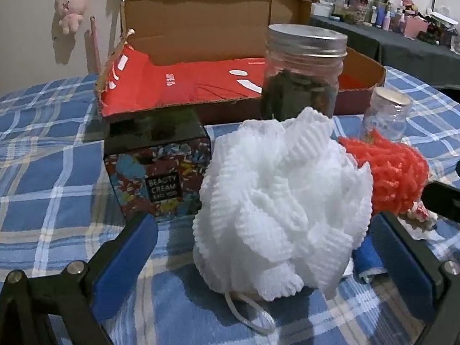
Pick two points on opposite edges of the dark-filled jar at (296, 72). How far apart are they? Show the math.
Actual size ~ 5.1 cm
Opposite edges: (265, 70), (338, 77)
Size in pixels = sqrt((338 - 265)**2 + (77 - 70)**2) = 73 px
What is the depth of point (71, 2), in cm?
80.9
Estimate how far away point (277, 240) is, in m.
0.097
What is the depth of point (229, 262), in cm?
10.8
